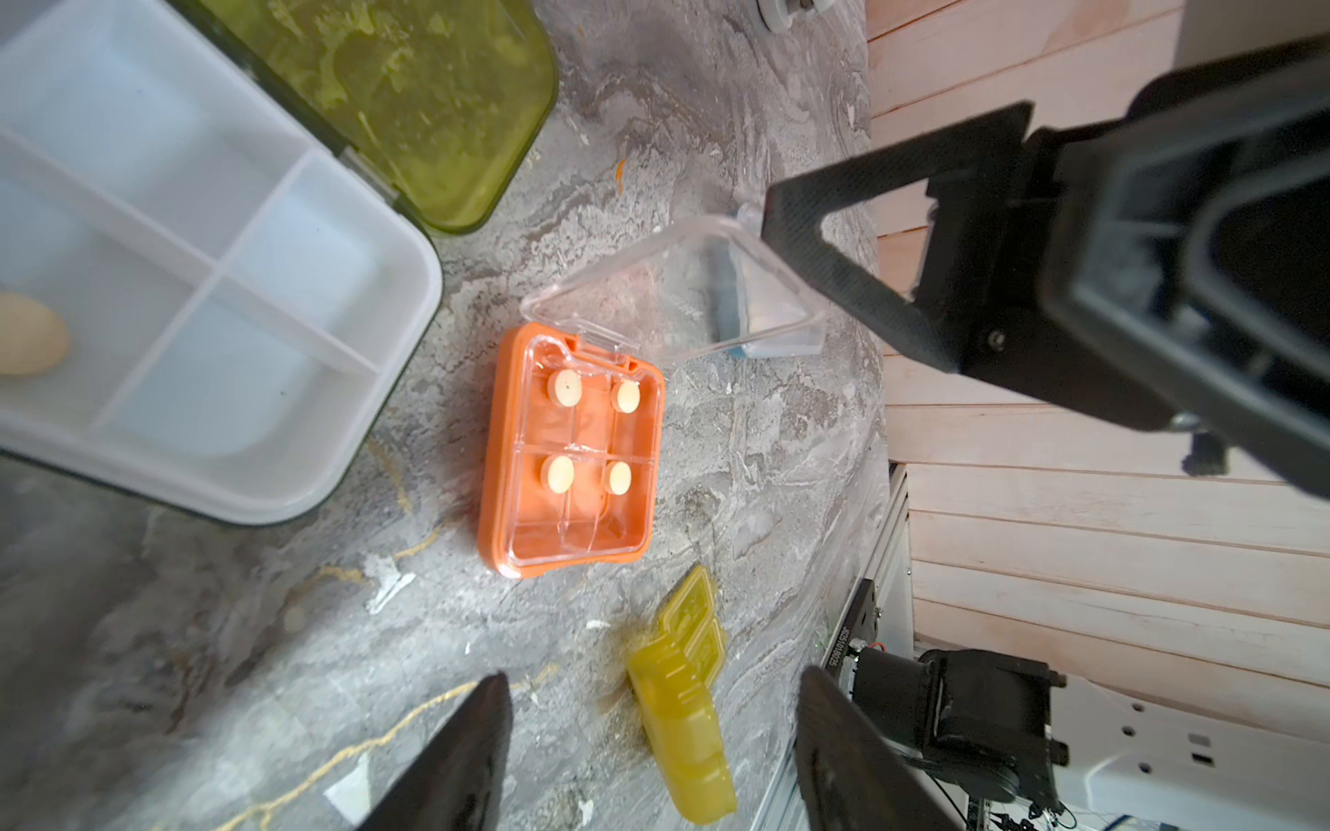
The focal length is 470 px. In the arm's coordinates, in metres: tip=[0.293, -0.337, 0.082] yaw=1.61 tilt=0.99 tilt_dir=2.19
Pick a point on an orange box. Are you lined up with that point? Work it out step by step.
Orange box: pixel (542, 529)
Spot straight below the gripper: (476, 612)
Error right in the picture ≈ 0.012 m
Error up in the picture ≈ 0.023 m
Picture right, in the arm's axes = (cos(yaw), sin(yaw)) = (cos(1.61), sin(1.61)) = (-0.039, 0.999)
Picture up, in the arm's axes = (-sin(yaw), cos(yaw)) = (-0.999, -0.039)
Move = error right · picture right + error up · picture up = 0.012 · (-0.039, 0.999) + 0.023 · (-0.999, -0.039) = (-0.023, 0.011) m
Goal = tip + move = (0.293, -0.337) + (-0.023, 0.011) = (0.270, -0.326) m
Length of the move = √((-0.023)² + 0.011²) = 0.025 m
Lined up (within 0.02 m)? 0.025 ≥ 0.02, so no
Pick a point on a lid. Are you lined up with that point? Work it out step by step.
Lid: pixel (422, 84)
Spot straight below the gripper: (476, 612)
Error right in the picture ≈ -0.020 m
Error up in the picture ≈ 0.131 m
Picture right, in the arm's axes = (cos(yaw), sin(yaw)) = (cos(1.61), sin(1.61)) = (-0.039, 0.999)
Picture up, in the arm's axes = (-sin(yaw), cos(yaw)) = (-0.999, -0.039)
Move = error right · picture right + error up · picture up = -0.020 · (-0.039, 0.999) + 0.131 · (-0.999, -0.039) = (-0.130, -0.025) m
Goal = tip + move = (0.293, -0.337) + (-0.130, -0.025) = (0.163, -0.362) m
Length of the move = √((-0.130)² + (-0.025)²) = 0.132 m
Lined up (within 0.02 m)? 0.132 ≥ 0.02, so no
